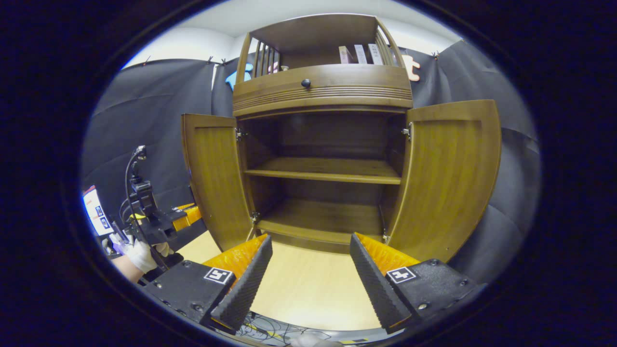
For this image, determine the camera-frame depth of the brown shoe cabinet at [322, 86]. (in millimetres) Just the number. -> 353
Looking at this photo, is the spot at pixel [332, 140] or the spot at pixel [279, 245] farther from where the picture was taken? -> spot at pixel [332, 140]
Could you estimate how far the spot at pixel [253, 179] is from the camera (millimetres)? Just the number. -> 607
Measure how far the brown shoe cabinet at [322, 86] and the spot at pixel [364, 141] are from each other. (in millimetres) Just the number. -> 442
